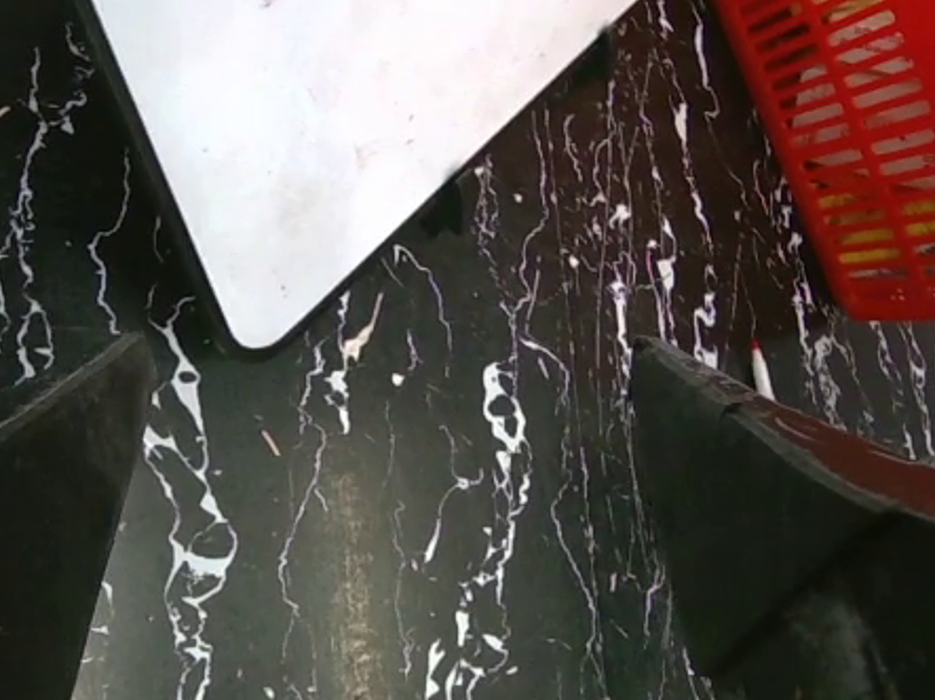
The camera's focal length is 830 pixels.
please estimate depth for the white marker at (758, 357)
526 mm
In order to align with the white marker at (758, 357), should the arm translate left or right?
Right
